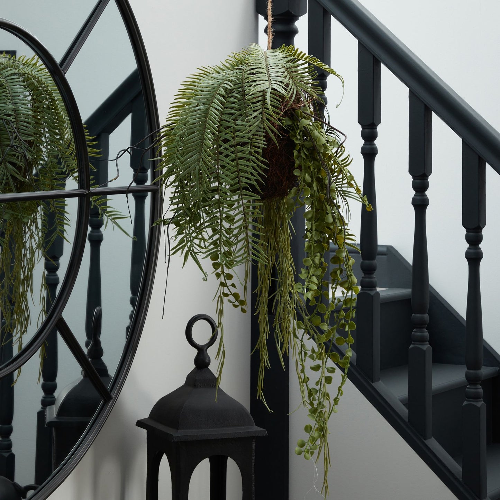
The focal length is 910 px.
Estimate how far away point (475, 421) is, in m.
2.042
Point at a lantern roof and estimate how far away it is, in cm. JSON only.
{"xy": [200, 403], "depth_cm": 178.7}
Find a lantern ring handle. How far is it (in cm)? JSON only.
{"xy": [203, 347], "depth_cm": 182.9}
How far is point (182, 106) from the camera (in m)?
1.571
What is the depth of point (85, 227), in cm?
177.7
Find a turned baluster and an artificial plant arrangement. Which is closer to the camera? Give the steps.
Turned baluster: at (420, 271), depth ≈ 209.4 cm
Artificial plant arrangement: at (254, 205), depth ≈ 153.6 cm
Comparison: 153.6 < 209.4
Closer: artificial plant arrangement
